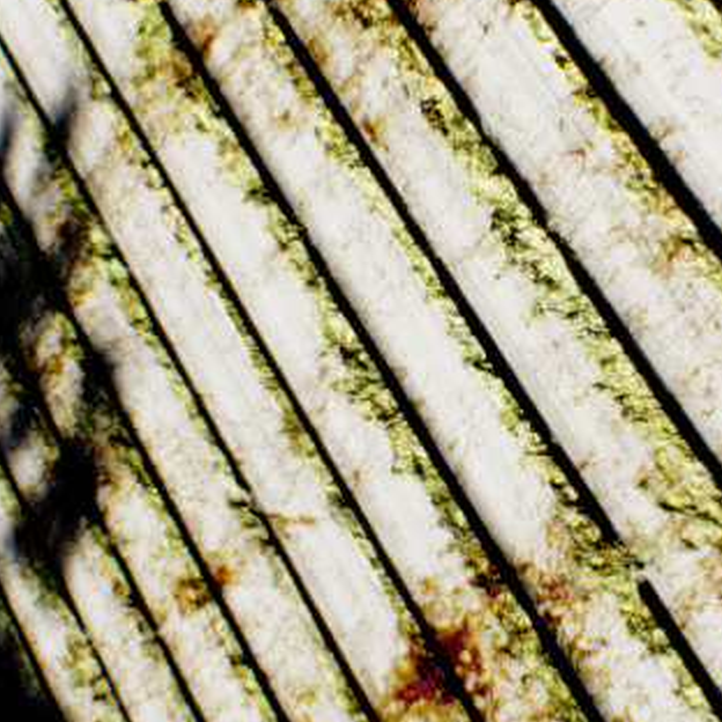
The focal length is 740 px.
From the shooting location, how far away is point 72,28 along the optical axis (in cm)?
216

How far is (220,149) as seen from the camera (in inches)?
75.2

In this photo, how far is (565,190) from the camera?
143 centimetres

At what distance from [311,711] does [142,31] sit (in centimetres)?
177

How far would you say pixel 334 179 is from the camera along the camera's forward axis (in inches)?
68.3

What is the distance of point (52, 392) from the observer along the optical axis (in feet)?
7.59

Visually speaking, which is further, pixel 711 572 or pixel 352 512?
pixel 352 512

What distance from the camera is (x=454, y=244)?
1.58 m

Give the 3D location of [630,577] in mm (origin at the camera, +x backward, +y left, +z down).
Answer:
(-1423, -543, 434)

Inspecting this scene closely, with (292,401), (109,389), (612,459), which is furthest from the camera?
(109,389)

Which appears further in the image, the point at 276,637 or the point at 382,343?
the point at 276,637

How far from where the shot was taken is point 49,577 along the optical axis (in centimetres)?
238

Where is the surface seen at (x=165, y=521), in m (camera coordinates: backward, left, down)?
(-2.11, 0.49, 0.42)

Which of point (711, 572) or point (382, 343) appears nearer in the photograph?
point (711, 572)

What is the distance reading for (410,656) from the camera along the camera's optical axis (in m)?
1.72

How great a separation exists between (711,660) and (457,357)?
79cm

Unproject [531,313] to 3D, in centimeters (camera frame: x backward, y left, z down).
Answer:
(-150, -36, -10)

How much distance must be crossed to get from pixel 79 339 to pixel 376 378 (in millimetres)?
956

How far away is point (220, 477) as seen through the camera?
6.54ft

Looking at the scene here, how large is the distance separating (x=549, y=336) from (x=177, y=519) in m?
1.15

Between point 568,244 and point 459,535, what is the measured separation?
2.22ft

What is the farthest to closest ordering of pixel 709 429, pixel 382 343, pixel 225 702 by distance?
1. pixel 225 702
2. pixel 382 343
3. pixel 709 429

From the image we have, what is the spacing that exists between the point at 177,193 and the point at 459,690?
1389 millimetres
